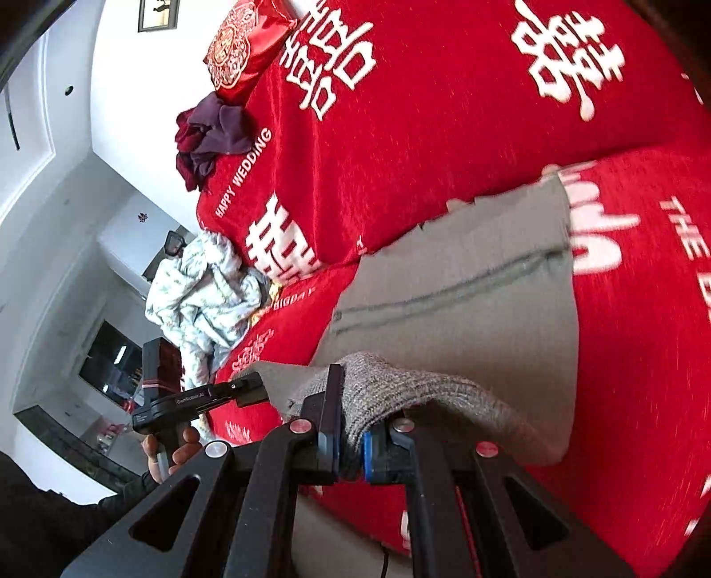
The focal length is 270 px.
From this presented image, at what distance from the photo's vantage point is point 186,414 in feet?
0.844

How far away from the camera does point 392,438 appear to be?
3.10 inches

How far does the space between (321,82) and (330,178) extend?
223 millimetres

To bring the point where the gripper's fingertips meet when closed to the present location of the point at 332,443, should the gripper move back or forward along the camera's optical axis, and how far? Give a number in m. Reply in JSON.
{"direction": "back", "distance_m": 0.053}

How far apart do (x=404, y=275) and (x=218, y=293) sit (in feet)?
2.451

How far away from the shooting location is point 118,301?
375.6cm

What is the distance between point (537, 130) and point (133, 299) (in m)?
5.560

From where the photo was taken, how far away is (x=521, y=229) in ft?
0.922

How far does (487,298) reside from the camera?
263 mm

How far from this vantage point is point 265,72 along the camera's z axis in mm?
466

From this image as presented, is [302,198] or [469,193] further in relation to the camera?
[302,198]

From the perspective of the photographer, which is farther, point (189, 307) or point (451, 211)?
point (189, 307)

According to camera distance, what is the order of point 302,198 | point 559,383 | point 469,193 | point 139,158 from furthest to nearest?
point 139,158
point 302,198
point 469,193
point 559,383

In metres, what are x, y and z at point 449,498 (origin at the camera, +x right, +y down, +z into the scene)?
(0.024, 0.046, 0.049)

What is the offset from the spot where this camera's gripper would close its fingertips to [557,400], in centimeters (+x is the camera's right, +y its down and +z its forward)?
(15.7, 3.8, 2.2)

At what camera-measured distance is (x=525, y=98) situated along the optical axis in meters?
0.247

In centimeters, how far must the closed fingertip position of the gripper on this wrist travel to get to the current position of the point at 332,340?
31.4

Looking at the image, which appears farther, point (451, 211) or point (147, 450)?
point (451, 211)

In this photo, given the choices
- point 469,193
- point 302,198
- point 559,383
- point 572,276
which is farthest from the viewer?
point 302,198

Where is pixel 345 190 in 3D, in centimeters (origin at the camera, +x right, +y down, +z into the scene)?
(-0.5, -24.3, 56.8)

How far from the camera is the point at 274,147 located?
2.016 ft

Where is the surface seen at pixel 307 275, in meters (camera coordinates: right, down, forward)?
(-0.132, -0.089, 0.908)

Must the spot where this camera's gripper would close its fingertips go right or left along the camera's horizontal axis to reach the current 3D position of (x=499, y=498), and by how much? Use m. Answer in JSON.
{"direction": "right", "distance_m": 0.036}

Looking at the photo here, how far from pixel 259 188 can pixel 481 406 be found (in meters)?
0.817

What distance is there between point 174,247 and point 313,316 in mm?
1427

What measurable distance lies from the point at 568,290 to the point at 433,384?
0.203 metres

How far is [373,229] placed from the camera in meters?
0.595
